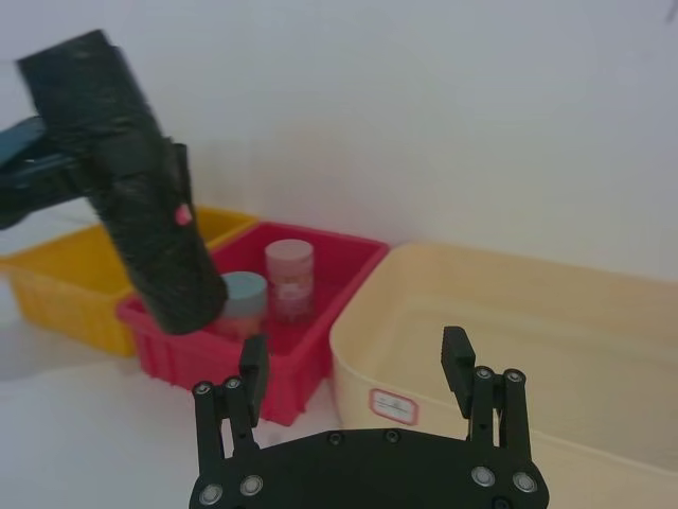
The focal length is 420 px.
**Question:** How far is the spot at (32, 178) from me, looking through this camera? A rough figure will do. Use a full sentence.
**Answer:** The depth of the spot at (32, 178) is 179 mm.

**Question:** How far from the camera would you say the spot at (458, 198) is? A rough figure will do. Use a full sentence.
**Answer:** The range from the camera to the spot at (458, 198) is 442 mm.

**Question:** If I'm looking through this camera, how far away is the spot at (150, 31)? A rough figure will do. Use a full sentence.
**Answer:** The camera depth at the spot at (150, 31) is 510 mm.

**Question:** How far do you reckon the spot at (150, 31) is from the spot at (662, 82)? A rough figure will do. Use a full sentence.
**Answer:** The distance from the spot at (150, 31) to the spot at (662, 82) is 543 mm.

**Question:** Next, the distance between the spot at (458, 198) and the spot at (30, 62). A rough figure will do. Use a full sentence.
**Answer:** The distance from the spot at (458, 198) to the spot at (30, 62) is 371 mm.

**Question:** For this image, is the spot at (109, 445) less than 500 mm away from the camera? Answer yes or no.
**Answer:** Yes.

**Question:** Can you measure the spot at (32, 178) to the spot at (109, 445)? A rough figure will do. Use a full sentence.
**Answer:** Between the spot at (32, 178) and the spot at (109, 445), the distance is 226 mm.

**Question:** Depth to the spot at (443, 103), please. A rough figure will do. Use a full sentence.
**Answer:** In camera coordinates, the spot at (443, 103) has a depth of 409 mm.

